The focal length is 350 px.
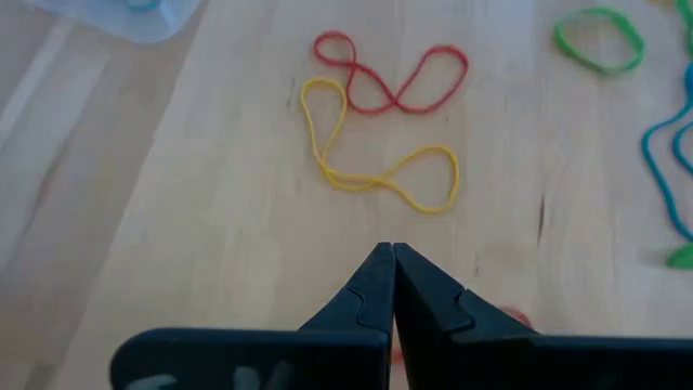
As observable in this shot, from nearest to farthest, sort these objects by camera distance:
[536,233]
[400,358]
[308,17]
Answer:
[400,358] < [536,233] < [308,17]

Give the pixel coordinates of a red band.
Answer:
(395,102)

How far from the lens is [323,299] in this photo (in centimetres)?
18.4

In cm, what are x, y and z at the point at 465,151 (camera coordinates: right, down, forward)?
(7.1, -3.0, 21.7)

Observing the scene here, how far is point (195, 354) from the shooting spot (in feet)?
0.117

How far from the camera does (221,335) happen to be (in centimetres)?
3.6

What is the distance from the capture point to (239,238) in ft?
0.632

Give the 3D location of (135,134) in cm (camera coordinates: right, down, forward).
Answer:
(-12.9, -3.9, 21.0)

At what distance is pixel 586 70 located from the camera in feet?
0.793

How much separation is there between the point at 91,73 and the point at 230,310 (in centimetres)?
17.8

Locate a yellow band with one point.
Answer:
(377, 180)

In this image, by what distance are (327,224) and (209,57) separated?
0.453 ft

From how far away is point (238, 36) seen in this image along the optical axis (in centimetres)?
23.7

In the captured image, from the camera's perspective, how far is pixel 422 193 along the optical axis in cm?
20.6

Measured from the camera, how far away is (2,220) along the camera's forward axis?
19.0cm

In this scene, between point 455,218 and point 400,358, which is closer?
point 400,358

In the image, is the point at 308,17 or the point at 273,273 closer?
the point at 273,273

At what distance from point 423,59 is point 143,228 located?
0.666 ft

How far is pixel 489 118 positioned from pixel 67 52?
0.912 feet
